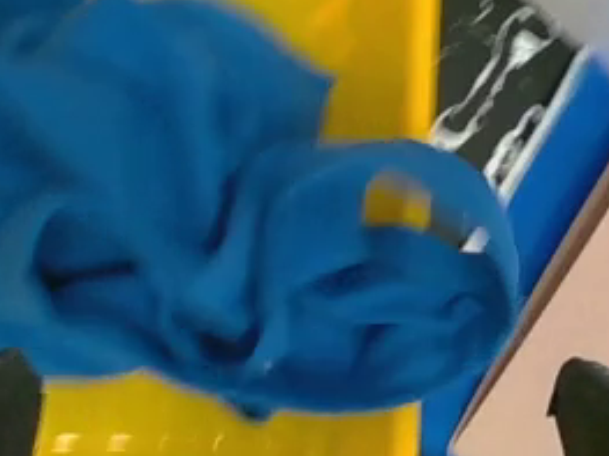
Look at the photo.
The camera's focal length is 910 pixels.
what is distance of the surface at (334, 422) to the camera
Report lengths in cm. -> About 43 centimeters.
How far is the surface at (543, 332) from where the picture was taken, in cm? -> About 47 centimeters.
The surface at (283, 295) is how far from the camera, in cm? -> About 33 centimeters.
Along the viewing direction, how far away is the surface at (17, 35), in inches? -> About 14 inches.
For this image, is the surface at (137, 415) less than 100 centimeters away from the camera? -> Yes.
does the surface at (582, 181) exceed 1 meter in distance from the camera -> No.
